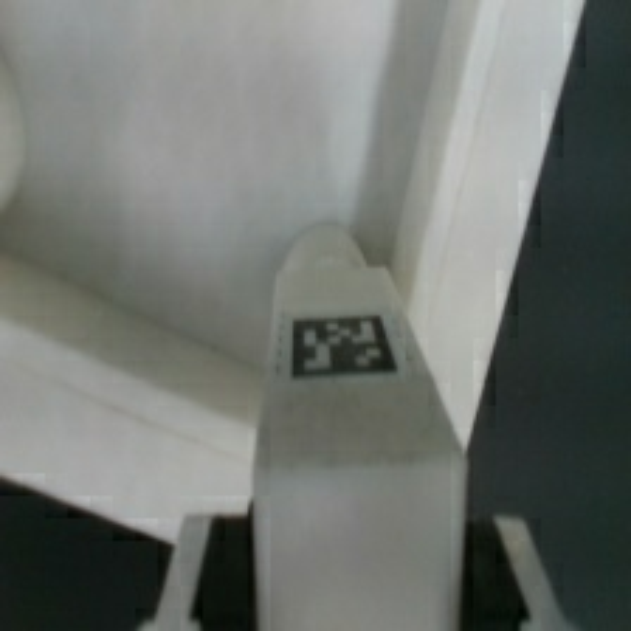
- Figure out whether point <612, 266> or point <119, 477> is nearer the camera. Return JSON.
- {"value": "point <119, 477>"}
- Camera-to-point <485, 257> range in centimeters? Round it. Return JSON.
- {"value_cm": 13}
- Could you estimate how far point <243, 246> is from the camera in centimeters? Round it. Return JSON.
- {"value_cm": 15}
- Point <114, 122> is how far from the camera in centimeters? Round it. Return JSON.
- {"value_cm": 14}
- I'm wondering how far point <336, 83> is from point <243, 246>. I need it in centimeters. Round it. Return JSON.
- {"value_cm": 4}
